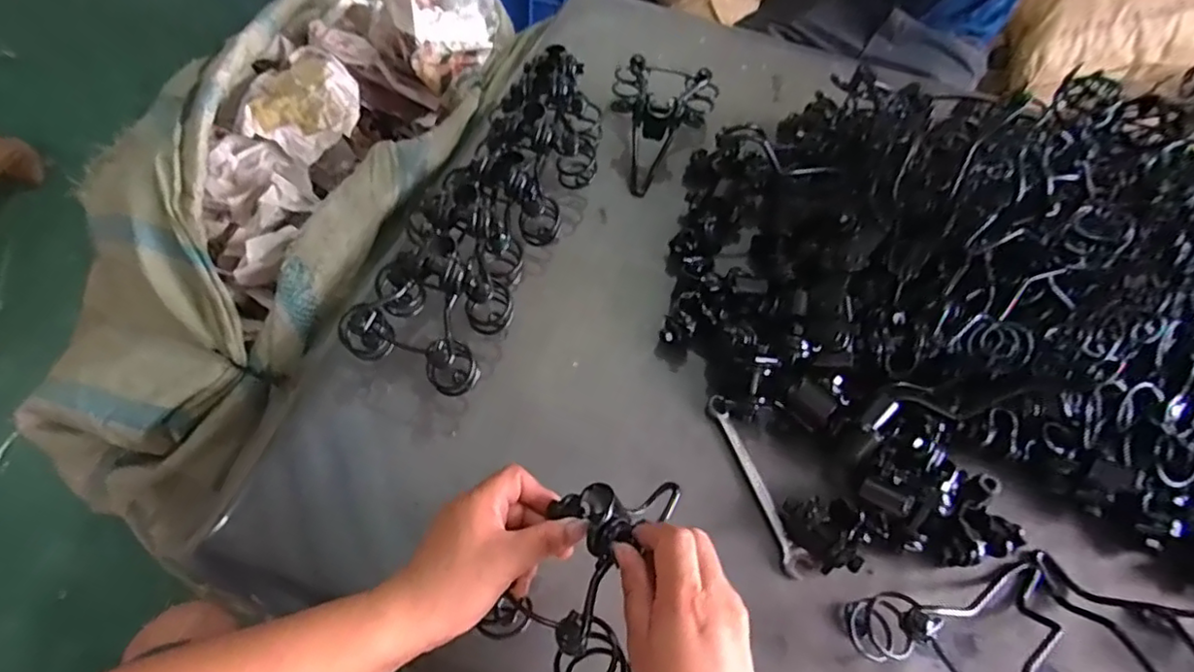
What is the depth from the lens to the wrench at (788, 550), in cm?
54.5
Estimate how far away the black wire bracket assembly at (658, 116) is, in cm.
73.6
